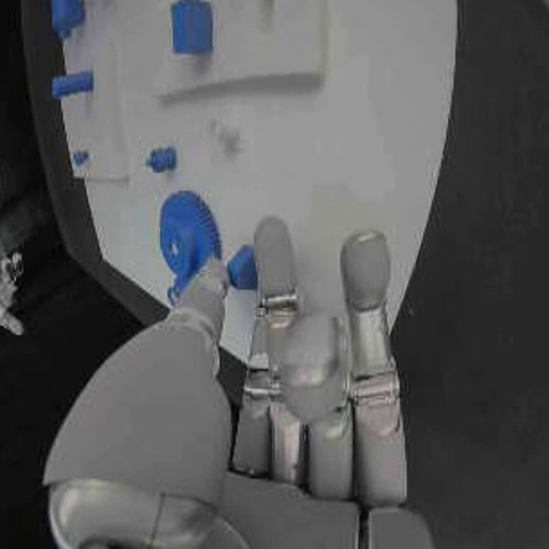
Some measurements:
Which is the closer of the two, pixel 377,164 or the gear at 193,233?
Pixel 377,164, by the look of it.
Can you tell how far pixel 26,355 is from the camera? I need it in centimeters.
Somewhere near 67.6 cm.
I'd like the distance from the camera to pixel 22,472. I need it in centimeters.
It's 37.7 cm away.
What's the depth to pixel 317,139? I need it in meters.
Roughly 0.114 m.
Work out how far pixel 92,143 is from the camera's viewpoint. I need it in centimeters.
Maybe 20.3 cm.
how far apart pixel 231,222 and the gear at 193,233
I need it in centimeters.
I'd say 2.7 cm.
